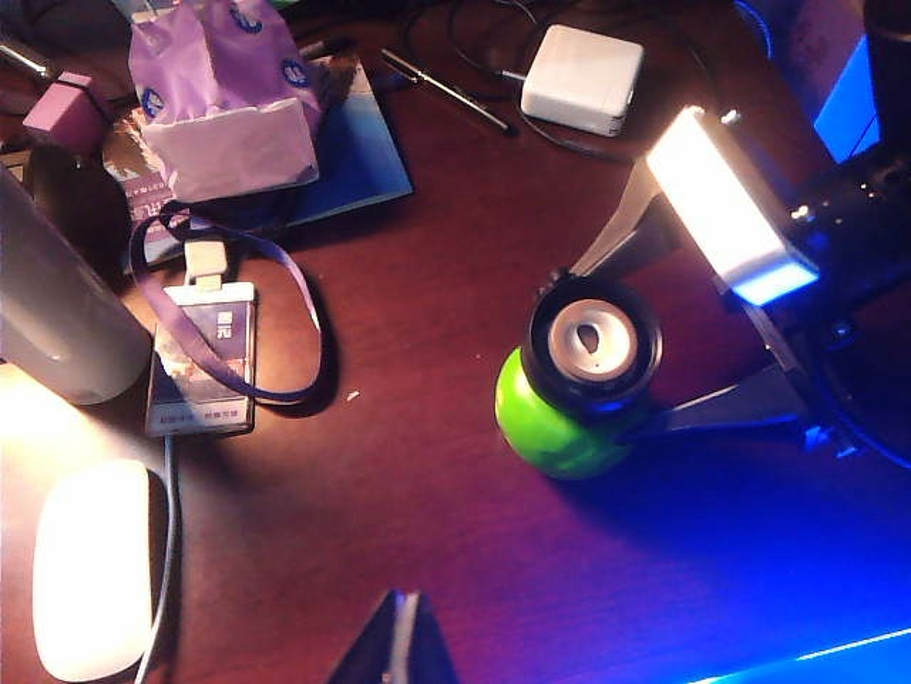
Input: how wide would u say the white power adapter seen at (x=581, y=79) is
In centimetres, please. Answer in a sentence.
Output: In reality, the white power adapter seen at (x=581, y=79) is 7.9 cm wide.
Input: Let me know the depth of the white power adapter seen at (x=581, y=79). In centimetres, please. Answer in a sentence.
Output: In this image, the depth of the white power adapter seen at (x=581, y=79) is roughly 48.9 cm.
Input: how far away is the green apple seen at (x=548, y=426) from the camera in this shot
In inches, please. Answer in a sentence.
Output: The camera sees the green apple seen at (x=548, y=426) at a depth of 12.3 in.
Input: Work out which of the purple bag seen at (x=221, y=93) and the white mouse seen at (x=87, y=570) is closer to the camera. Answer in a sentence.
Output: Looking at the purple bag seen at (x=221, y=93) and the white mouse seen at (x=87, y=570), the camera sits closer to the white mouse.
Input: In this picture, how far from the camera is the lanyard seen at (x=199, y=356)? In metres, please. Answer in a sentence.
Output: The z-distance from the camera to the lanyard seen at (x=199, y=356) is 0.404 m.
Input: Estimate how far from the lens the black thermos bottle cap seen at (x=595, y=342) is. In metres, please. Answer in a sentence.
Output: Along the camera's viewing axis, the black thermos bottle cap seen at (x=595, y=342) is 0.298 m out.
